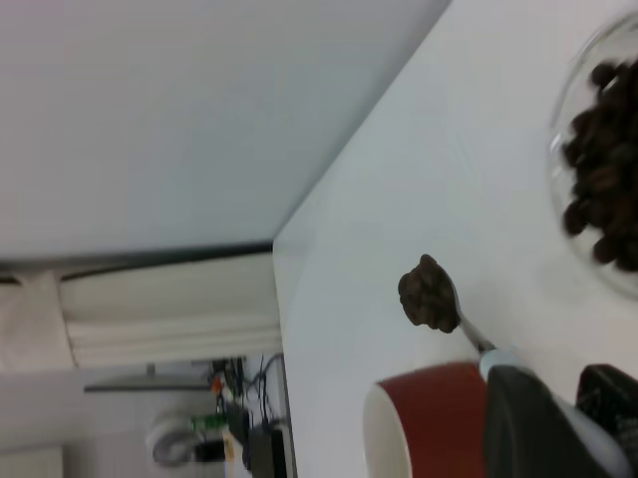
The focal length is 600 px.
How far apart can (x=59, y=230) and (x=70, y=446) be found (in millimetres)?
2247

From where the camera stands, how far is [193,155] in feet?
2.082

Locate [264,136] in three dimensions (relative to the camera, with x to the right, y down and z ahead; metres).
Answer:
(-0.049, -0.109, 0.612)

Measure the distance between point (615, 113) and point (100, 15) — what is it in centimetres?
33.8

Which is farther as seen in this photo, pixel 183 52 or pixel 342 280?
pixel 342 280

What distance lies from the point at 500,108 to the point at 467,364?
0.155m

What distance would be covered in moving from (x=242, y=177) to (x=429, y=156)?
0.308m

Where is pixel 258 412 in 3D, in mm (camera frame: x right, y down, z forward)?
(-147, 451, 1629)

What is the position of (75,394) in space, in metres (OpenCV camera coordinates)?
(-1.057, 0.667, 2.713)

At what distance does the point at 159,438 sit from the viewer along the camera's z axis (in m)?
2.775

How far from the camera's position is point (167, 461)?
282.4 centimetres

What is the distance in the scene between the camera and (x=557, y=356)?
32.7cm

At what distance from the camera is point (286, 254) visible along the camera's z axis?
0.912 m

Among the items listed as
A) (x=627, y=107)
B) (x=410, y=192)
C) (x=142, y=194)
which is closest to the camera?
(x=627, y=107)

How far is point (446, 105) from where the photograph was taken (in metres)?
0.424

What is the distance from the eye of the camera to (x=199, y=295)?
37.86 inches

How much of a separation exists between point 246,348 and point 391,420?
665mm

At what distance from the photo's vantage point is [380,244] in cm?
55.6

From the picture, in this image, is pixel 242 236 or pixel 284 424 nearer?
pixel 242 236

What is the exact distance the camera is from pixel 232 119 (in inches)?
22.31

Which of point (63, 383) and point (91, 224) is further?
point (63, 383)

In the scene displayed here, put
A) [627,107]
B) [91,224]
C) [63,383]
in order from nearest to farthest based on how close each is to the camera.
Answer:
[627,107], [91,224], [63,383]

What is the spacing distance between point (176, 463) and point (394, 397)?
275.8 centimetres
